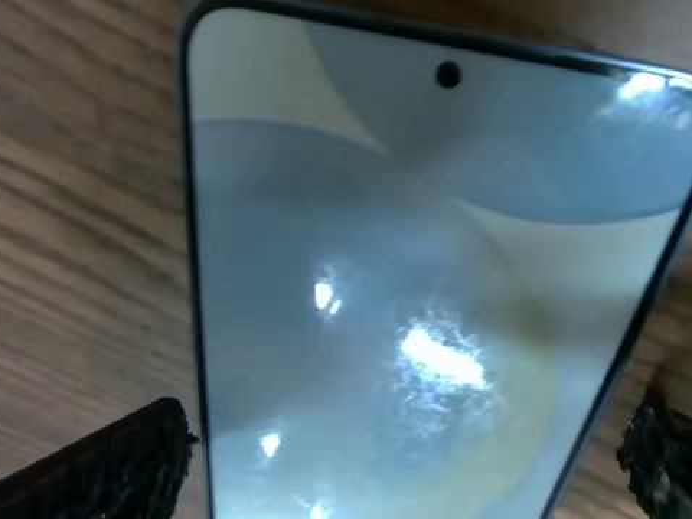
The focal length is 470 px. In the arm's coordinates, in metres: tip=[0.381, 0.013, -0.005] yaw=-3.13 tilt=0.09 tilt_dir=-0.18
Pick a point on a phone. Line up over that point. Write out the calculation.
Phone: at (447, 178)
Where the gripper would land: (413, 421)
Gap right in the image ≈ 0.005 m
Gap up in the image ≈ 0.051 m
Image right, in the arm's axes = (cos(yaw), sin(yaw)) = (cos(-3.13), sin(-3.13)) = (-1.000, -0.012)
Image up, in the arm's axes = (-sin(yaw), cos(yaw)) = (0.012, -1.000)
Move = gap right * image right + gap up * image up = 0.005 * (-1.000, -0.012) + 0.051 * (0.012, -1.000) = (-0.004, -0.051) m
Goal = tip + move = (0.381, 0.013) + (-0.004, -0.051) = (0.377, -0.038) m
Length of the move = sqrt((-0.004)^2 + (-0.051)^2) = 0.051 m
Lined up before moving (within 0.02 m)? 0.051 >= 0.02, so no
